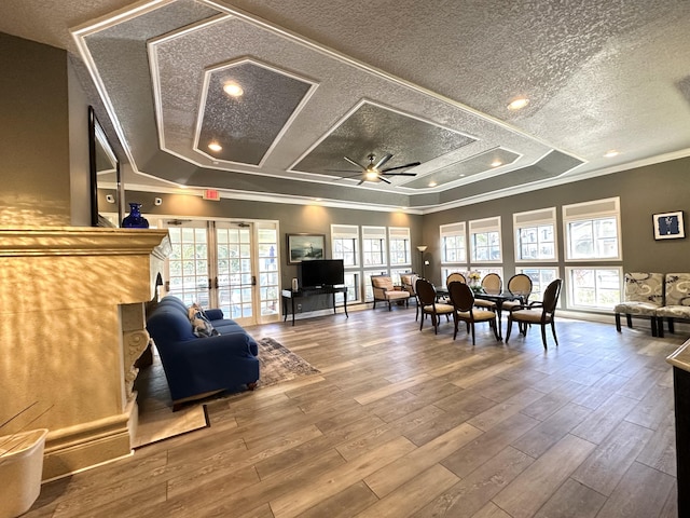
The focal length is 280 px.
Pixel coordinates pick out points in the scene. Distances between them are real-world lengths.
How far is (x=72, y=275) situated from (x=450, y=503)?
8.91 ft

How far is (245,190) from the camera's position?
6.02m

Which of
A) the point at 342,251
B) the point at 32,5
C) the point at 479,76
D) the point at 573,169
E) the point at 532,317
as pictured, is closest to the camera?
the point at 32,5

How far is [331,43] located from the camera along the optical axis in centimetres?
215

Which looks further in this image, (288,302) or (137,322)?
(288,302)

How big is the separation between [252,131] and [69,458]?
3.56 metres

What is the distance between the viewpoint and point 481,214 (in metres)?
7.40

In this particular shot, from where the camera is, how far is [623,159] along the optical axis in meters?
4.92

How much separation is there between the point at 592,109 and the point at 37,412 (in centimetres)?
578

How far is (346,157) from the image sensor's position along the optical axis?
4.75 meters

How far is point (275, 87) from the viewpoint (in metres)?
2.73

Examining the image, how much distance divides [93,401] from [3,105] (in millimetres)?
2042

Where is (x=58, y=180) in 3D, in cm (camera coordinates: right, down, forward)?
(-197, -54, 192)

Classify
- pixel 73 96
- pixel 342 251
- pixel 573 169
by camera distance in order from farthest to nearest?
1. pixel 342 251
2. pixel 573 169
3. pixel 73 96

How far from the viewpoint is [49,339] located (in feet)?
5.99

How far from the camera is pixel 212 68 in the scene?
7.88ft

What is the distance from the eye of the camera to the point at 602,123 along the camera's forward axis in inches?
143

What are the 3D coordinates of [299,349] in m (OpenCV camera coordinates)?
(-0.71, 1.39, 4.33)

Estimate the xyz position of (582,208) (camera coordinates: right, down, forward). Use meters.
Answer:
(4.81, -1.01, 5.66)

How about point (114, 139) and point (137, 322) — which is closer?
point (137, 322)

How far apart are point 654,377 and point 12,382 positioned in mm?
5485

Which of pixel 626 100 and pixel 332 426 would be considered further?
pixel 626 100

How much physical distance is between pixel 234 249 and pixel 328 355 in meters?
3.48
